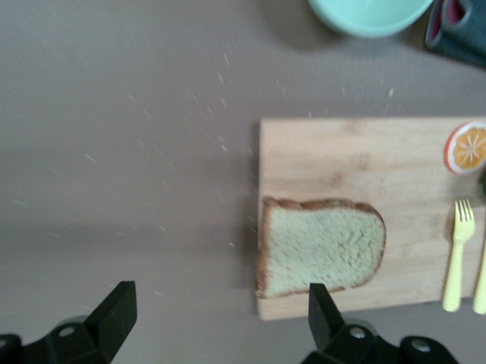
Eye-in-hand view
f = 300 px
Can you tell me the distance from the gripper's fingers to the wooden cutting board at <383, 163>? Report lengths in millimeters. The gap from the gripper tips to the wooden cutting board at <383, 163> is around 237 mm.
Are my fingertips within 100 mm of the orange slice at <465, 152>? no
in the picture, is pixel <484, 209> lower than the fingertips No.
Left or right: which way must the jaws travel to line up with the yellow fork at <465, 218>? For alignment with the yellow fork at <465, 218>, the direction of travel is right.
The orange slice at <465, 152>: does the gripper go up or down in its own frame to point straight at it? For pointing at the orange slice at <465, 152>, the required vertical shift in the gripper's own frame is up.
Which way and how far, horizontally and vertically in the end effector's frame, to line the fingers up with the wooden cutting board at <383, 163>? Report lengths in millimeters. In the tool frame, pointing the fingers straight at the wooden cutting board at <383, 163> calls for a shift of 163 mm to the right and 63 mm up.
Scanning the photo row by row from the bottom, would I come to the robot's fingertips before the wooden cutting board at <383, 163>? Yes.
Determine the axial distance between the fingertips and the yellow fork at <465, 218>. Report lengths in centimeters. For the fingertips to be even with the yellow fork at <465, 218>, the arm must advance 17.6 cm.
